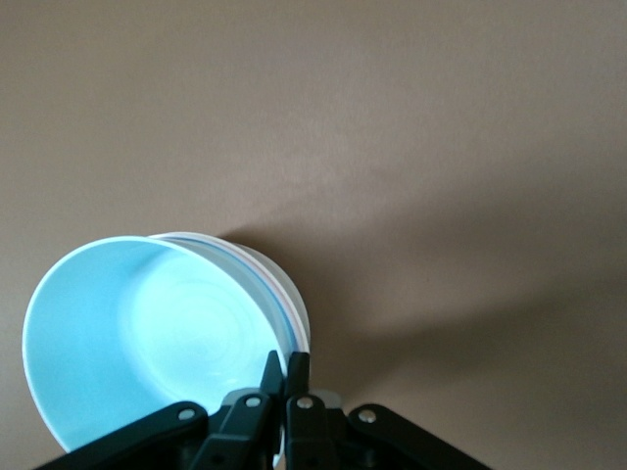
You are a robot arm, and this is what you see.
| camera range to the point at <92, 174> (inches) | 9.3 |
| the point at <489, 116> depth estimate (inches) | 7.2 |
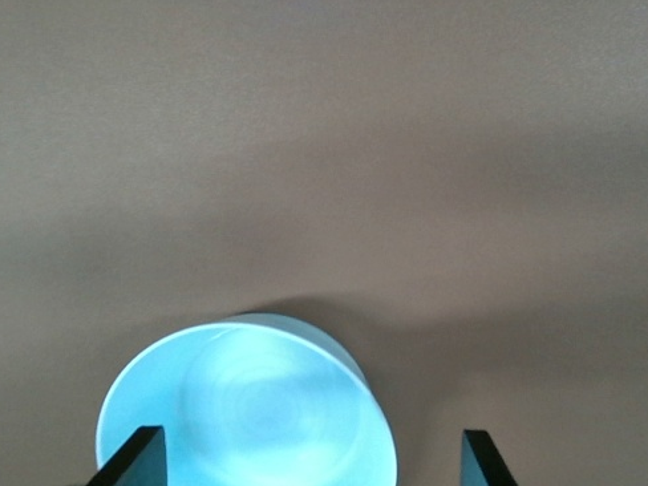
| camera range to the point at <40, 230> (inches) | 9.3 |
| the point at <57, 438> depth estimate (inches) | 10.2 |
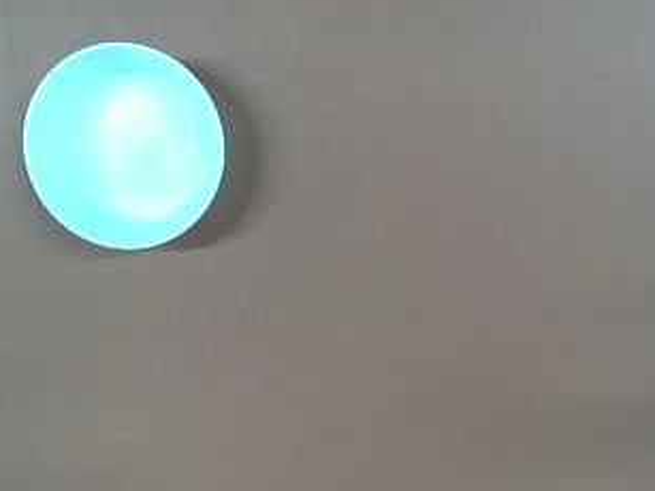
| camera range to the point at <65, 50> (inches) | 21.0 |
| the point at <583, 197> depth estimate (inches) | 21.1 |
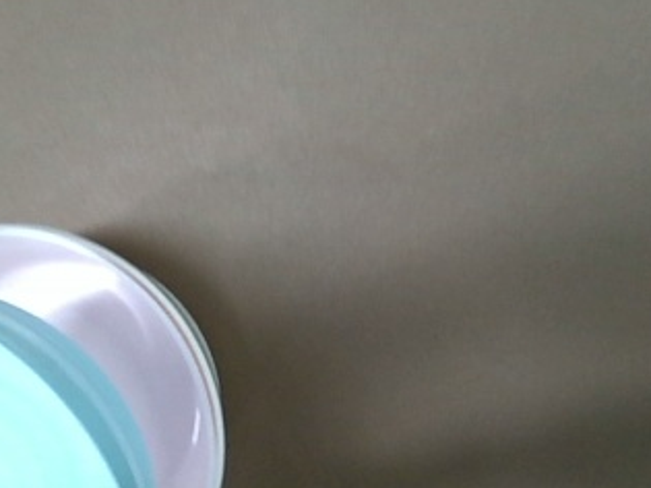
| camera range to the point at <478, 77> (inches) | 9.6 |
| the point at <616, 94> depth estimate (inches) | 9.5 |
